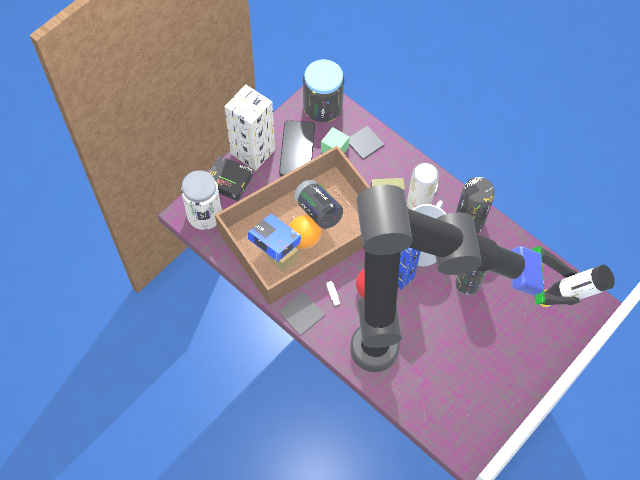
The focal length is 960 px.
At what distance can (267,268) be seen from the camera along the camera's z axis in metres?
1.979

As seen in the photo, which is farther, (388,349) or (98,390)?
(98,390)

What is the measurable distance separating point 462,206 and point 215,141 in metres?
0.847

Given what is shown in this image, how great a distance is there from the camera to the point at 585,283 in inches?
66.04

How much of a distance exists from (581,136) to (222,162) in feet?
4.658

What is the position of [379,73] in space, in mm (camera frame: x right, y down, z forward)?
(193, -540, 3123)

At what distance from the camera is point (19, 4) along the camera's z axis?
323.1 cm

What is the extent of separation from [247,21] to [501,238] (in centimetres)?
79.4

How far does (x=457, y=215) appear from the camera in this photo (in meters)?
1.549

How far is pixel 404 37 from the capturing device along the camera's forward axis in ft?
10.462

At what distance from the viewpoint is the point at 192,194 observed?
190.5 centimetres

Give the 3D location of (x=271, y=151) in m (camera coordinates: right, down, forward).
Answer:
(-0.105, -0.192, 2.095)

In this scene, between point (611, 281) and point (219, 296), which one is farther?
point (219, 296)

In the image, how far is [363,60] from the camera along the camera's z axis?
314.6 centimetres

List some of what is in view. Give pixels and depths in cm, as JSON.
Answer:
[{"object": "box", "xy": [231, 177], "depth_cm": 204.5}]

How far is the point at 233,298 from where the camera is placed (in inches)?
109.00

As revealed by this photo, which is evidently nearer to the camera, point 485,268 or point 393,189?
point 393,189

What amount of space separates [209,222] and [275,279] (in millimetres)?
181
